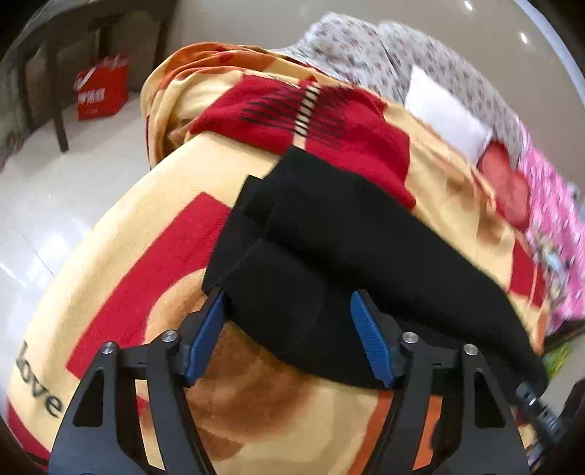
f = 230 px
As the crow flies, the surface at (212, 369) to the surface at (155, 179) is 5.7 inches.
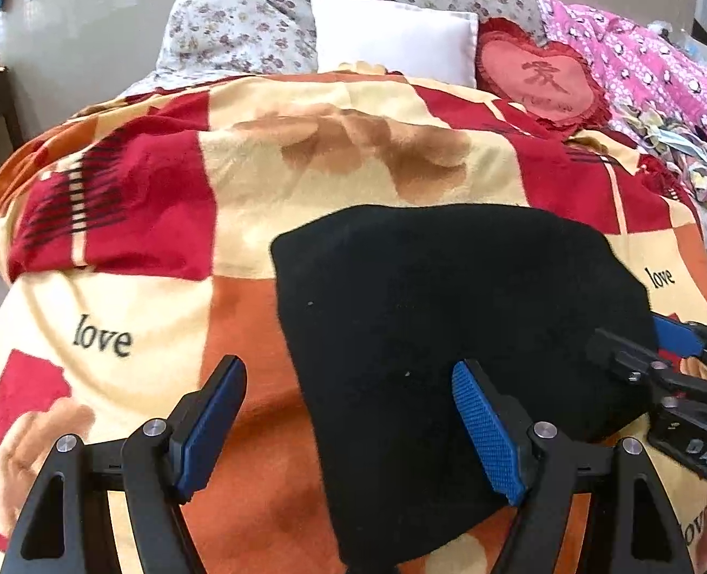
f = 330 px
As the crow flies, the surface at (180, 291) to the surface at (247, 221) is 2.6 inches.
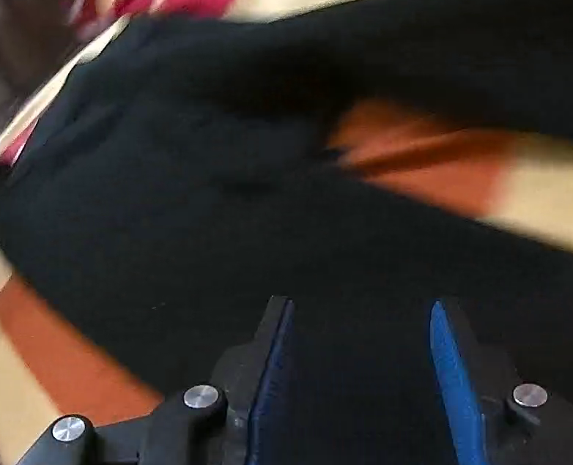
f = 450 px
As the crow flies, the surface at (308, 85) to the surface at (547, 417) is 8.3 inches.
